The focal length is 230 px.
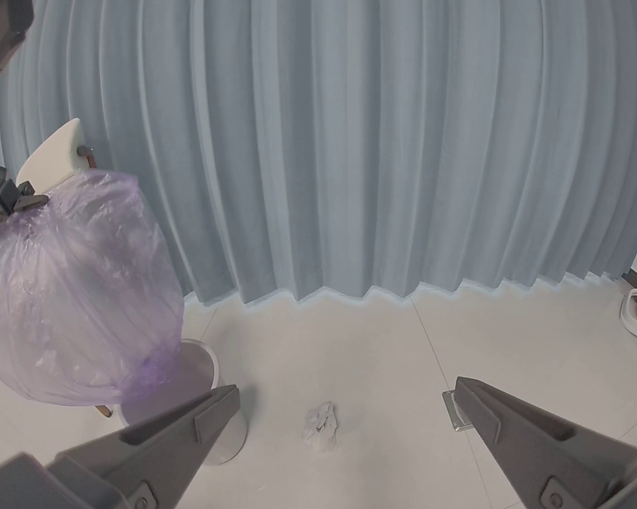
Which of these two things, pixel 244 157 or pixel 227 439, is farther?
pixel 244 157

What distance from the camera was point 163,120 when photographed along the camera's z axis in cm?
61.9

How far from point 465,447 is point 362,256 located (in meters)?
0.632

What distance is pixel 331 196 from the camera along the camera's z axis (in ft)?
2.460

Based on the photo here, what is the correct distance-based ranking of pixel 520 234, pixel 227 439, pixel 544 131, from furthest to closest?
1. pixel 520 234
2. pixel 544 131
3. pixel 227 439

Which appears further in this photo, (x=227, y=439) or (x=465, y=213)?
(x=465, y=213)

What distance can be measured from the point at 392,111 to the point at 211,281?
2.871 ft

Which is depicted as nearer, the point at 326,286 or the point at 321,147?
the point at 321,147

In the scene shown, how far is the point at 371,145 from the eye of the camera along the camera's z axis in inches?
25.15

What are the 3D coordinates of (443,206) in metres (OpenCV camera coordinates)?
(0.418, -0.170, 0.721)

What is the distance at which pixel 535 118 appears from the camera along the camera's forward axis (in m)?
0.505

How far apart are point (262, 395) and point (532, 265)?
3.691ft

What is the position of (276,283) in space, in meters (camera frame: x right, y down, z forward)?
(-0.174, 0.114, 0.953)

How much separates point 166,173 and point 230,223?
0.271m

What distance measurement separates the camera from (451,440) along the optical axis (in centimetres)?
39.2

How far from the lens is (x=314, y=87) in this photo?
24.53 inches

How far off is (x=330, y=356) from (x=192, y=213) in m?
0.669

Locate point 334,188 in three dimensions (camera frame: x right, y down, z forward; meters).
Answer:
(0.048, -0.207, 0.730)

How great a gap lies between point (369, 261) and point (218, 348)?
24.03 inches

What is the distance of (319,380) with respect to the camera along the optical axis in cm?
60.9

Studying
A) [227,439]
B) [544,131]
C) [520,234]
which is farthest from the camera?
[520,234]

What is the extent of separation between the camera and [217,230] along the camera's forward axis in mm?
864

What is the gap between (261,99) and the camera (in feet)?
2.104
